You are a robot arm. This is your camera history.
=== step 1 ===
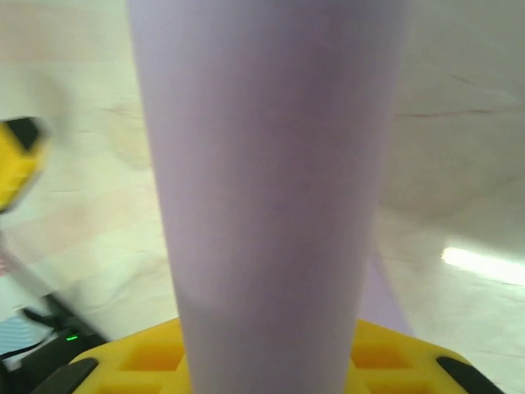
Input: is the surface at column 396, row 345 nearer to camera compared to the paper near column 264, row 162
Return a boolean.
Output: False
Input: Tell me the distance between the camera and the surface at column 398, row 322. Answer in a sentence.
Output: The estimated depth of the surface at column 398, row 322 from the camera is 13.3 cm.
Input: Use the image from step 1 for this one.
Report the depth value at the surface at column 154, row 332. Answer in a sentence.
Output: From where the picture was taken, the surface at column 154, row 332 is about 7.3 cm away.
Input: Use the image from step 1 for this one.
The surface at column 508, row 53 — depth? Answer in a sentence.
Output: From where the picture was taken, the surface at column 508, row 53 is about 8.6 cm away.
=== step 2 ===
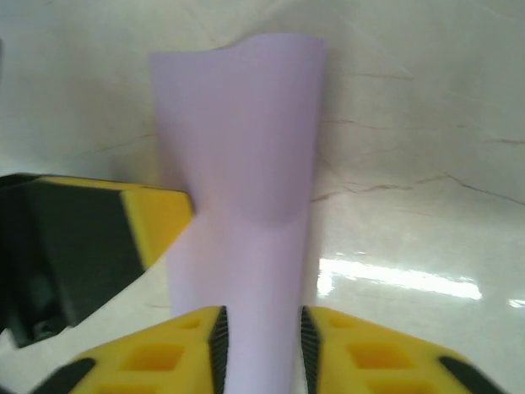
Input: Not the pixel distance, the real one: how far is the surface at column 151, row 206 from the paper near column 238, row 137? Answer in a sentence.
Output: The vector from the surface at column 151, row 206 to the paper near column 238, row 137 has a length of 4.8 cm.
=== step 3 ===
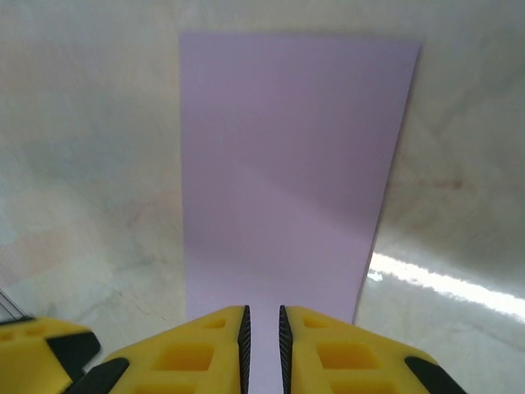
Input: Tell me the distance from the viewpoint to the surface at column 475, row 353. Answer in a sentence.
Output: In camera coordinates, the surface at column 475, row 353 has a depth of 10.6 cm.
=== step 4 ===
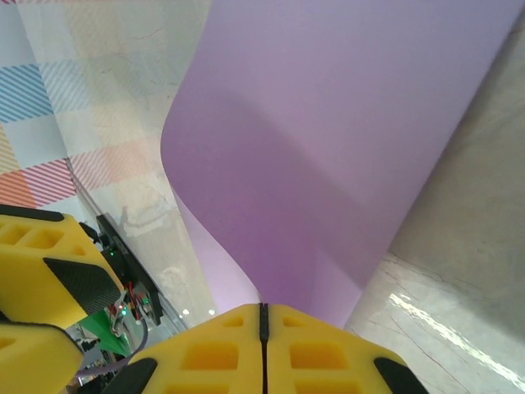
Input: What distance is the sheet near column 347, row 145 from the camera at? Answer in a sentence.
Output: The camera sees the sheet near column 347, row 145 at a depth of 9.8 cm.
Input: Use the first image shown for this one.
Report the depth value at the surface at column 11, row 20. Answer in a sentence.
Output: Judging by eye, the surface at column 11, row 20 is 24.8 cm from the camera.
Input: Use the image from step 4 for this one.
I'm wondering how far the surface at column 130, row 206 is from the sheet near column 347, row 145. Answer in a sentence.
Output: The vector from the sheet near column 347, row 145 to the surface at column 130, row 206 has a length of 29.3 cm.
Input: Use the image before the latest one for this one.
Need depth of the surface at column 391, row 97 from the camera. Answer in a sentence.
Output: From where the picture was taken, the surface at column 391, row 97 is about 9.9 cm away.
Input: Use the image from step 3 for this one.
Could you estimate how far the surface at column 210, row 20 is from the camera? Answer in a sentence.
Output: The z-distance from the camera to the surface at column 210, row 20 is 12.9 cm.
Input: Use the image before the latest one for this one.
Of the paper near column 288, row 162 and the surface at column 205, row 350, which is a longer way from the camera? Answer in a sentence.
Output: From the camera's viewpoint, the farther of the paper near column 288, row 162 and the surface at column 205, row 350 is the paper near column 288, row 162.
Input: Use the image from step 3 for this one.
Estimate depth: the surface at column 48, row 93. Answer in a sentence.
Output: The distance between the lens and the surface at column 48, row 93 is 22.6 cm.
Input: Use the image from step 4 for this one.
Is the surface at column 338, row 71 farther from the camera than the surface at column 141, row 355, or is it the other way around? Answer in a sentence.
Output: Between the surface at column 338, row 71 and the surface at column 141, row 355, the greater distance from the camera belongs to the surface at column 338, row 71.
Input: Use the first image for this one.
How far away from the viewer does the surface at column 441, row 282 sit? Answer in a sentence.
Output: Seen from the camera, the surface at column 441, row 282 lies at a depth of 11.7 cm.
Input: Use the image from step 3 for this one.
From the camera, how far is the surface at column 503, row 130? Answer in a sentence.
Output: The depth of the surface at column 503, row 130 is 8.6 cm.
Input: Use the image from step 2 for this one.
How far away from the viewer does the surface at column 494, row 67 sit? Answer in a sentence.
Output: Relative to the camera, the surface at column 494, row 67 sits at a depth of 10.3 cm.
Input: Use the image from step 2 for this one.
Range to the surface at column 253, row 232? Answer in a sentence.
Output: The estimated depth of the surface at column 253, row 232 from the camera is 15.8 cm.
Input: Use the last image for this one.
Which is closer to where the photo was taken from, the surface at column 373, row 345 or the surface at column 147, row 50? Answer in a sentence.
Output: Between the surface at column 147, row 50 and the surface at column 373, row 345, the nearer to the camera turns out to be the surface at column 373, row 345.
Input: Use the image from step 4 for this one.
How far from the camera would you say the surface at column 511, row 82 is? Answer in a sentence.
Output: The estimated depth of the surface at column 511, row 82 from the camera is 6.3 cm.
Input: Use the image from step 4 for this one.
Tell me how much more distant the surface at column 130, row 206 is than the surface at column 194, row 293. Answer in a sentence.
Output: The camera's distance to the surface at column 130, row 206 is greater than its distance to the surface at column 194, row 293 by 7.0 cm.
